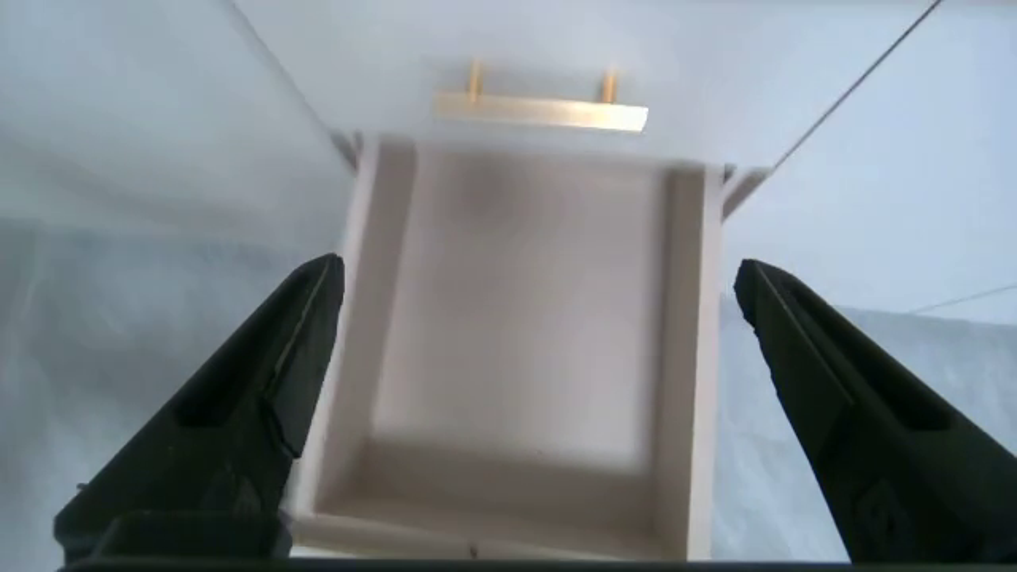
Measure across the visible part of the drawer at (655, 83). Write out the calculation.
Physical span: about 33.2 cm
Endpoints: (294, 83), (850, 83)
Span in the image = 850 - 294 = 556 px
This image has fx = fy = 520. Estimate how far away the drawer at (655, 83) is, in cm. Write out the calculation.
Depth = focal length * physical span / span in the image = 520 * 33.2 / 556 = 31.1 cm
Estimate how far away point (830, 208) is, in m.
0.459
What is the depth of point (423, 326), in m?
0.617
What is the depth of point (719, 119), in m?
0.336
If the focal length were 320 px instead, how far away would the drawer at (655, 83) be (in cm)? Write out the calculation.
Depth = focal length * physical span / span in the image = 320 * 33.2 / 556 = 19.1 cm
